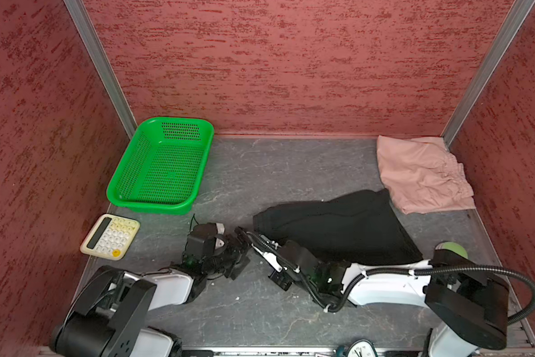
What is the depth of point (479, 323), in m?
0.443
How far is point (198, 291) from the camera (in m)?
0.696
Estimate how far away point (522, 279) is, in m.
0.426
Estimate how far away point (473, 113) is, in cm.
111.9
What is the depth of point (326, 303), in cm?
63.3
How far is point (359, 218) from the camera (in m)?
1.013
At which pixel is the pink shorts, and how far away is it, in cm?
(418, 174), 108.7 cm
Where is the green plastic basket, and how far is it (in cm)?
(162, 167), 113.6 cm
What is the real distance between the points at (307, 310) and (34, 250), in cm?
66.9
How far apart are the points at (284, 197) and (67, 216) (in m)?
0.616
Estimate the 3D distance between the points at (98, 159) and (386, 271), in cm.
90.9
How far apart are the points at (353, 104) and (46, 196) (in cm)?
95.2
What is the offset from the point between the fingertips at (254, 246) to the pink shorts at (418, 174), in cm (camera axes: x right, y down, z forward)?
53.5, -19.8, 18.2
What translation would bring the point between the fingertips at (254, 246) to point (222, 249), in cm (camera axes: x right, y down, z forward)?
-7.4, -1.7, -9.7
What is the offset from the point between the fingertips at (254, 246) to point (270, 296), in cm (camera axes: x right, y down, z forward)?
4.5, 12.2, -4.3
